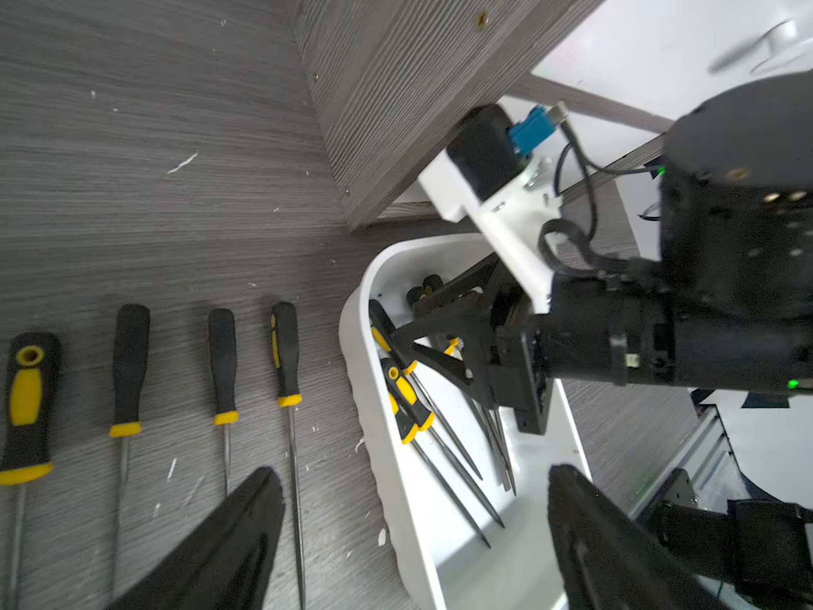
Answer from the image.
Prompt: Report the shallow white plastic storage box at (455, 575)'s offset above or below the gripper's aim line in the gripper's own frame.
[A] down: 19.5 centimeters [B] up: 19.5 centimeters
Response: A

Prompt: Exercise: find the lateral displacement from the fingertips to the shallow white plastic storage box.
[A] left: 3.4 centimeters [B] right: 3.4 centimeters
Response: B

Prompt: How much reach is still needed along the approach axis to get level with the shallow white plastic storage box?
[A] 7.2 centimeters [B] 3.5 centimeters
Response: A

